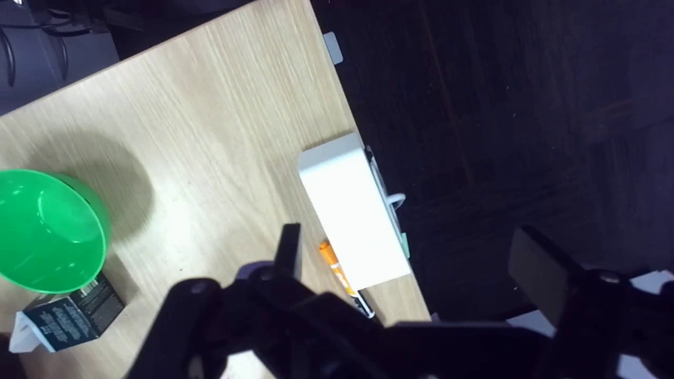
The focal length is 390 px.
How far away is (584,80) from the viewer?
3.779 ft

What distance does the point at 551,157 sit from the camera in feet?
4.048

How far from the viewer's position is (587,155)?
1232 millimetres

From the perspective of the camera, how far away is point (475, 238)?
4.393 ft

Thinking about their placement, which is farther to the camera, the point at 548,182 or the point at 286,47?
the point at 548,182

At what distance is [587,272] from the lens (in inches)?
4.74

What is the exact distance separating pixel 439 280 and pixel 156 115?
46.75 inches

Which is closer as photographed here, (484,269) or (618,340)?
(618,340)

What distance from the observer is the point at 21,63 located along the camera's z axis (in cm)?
71.4

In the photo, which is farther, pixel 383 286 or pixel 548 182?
pixel 548 182

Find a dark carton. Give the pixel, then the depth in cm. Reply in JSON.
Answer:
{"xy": [76, 316], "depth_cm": 48.4}

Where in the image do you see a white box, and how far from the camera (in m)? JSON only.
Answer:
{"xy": [353, 213], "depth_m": 0.437}

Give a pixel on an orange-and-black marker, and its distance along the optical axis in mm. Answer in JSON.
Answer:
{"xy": [339, 271], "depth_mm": 505}

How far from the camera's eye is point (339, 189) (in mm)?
428

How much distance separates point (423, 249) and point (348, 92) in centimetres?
60.1

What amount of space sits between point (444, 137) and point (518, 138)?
0.764 ft

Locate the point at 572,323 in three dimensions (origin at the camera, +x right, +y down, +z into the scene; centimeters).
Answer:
(5.4, 3.0, 8.8)

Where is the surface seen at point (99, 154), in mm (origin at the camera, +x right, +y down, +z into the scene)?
(-291, -45, 472)

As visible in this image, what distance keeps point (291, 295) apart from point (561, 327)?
0.065 m

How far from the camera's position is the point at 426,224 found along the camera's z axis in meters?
1.323
